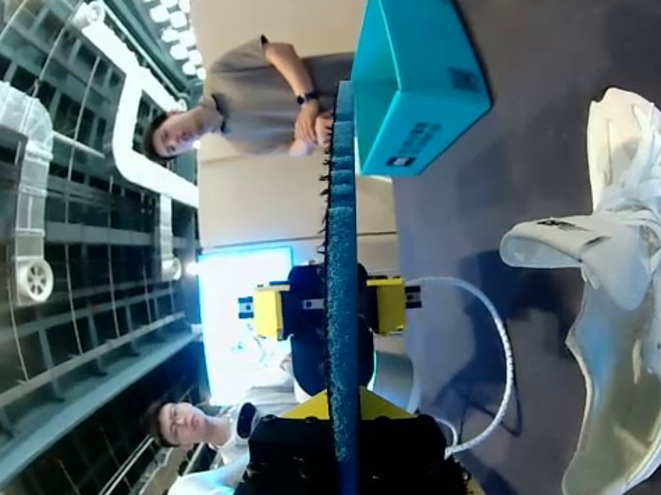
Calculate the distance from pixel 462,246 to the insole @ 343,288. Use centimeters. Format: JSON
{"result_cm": 47.4}
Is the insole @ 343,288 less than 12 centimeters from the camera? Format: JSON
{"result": true}
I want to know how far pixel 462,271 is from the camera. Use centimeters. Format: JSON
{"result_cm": 49.3}
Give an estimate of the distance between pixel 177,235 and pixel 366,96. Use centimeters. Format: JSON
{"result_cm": 599.6}
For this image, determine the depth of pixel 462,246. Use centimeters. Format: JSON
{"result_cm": 48.7}
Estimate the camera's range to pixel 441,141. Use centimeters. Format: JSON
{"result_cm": 47.9}
